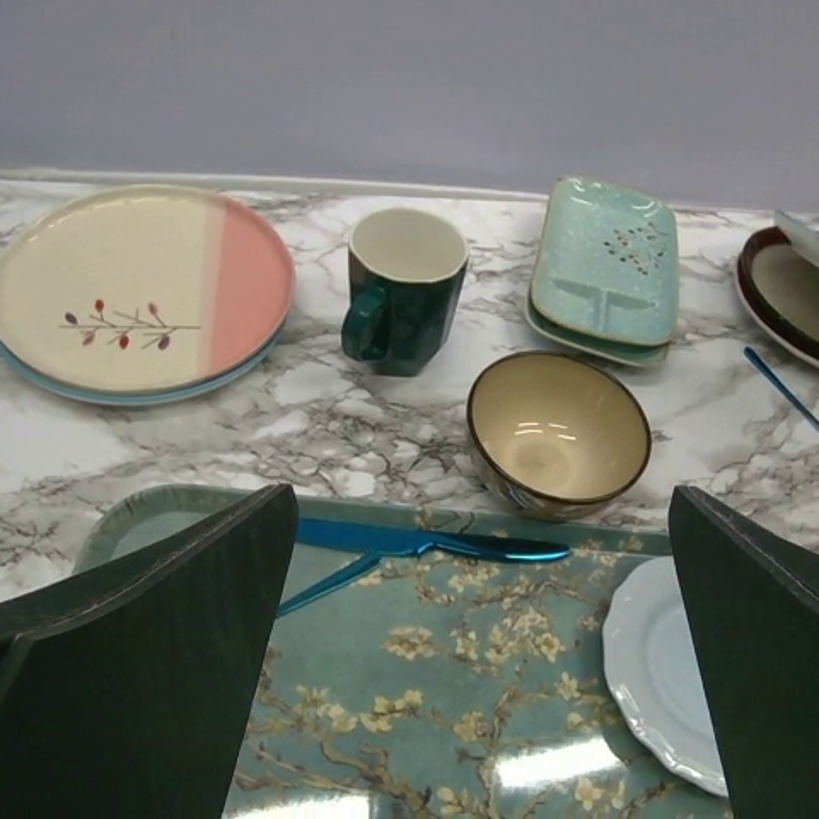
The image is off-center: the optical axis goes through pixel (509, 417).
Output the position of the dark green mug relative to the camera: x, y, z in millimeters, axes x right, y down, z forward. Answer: (-70, -112, 464)
